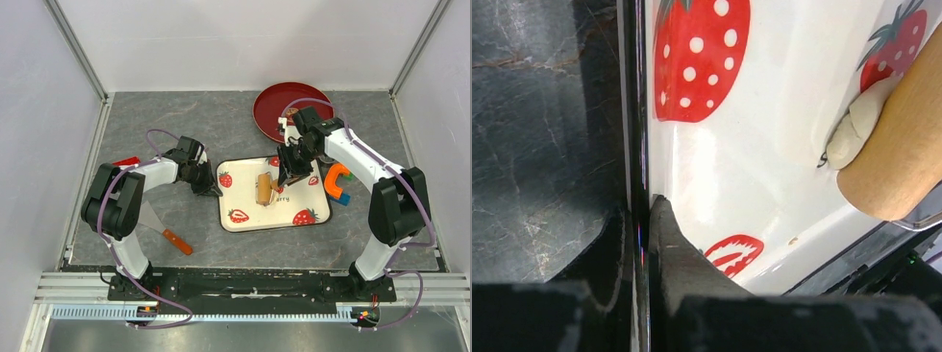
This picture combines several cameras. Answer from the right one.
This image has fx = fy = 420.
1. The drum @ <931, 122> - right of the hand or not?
Yes.
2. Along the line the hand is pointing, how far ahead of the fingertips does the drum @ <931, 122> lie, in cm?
4.5
